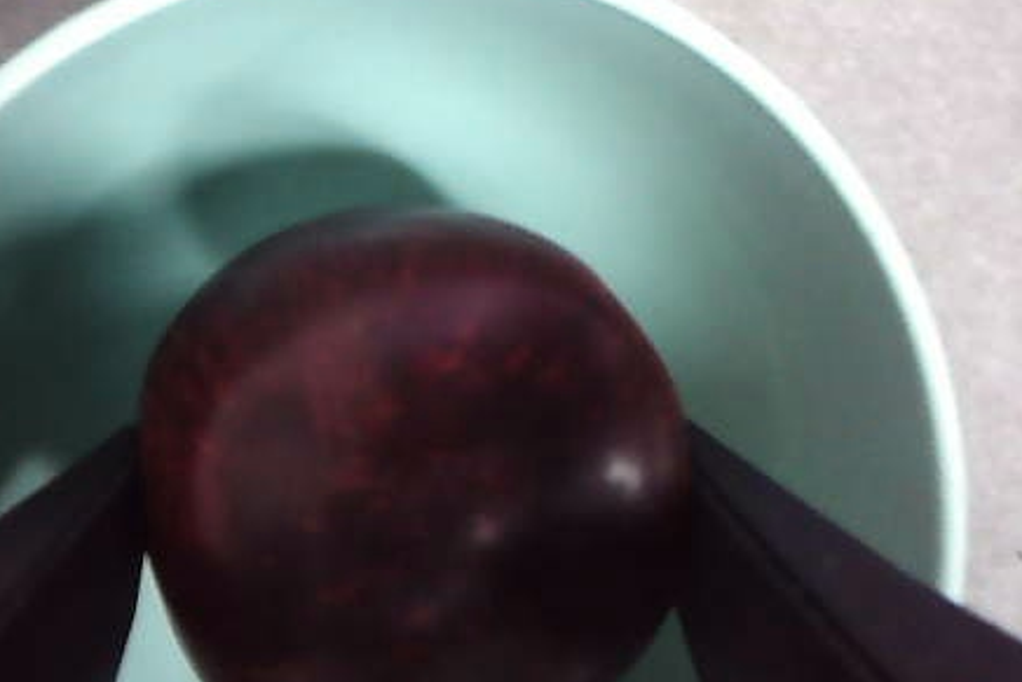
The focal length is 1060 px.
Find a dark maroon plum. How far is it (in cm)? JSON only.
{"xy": [416, 453], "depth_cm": 10.0}
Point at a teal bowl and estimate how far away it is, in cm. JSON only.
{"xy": [275, 83], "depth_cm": 13.3}
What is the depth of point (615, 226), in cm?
15.1
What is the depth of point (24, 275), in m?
0.124
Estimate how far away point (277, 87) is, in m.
0.134
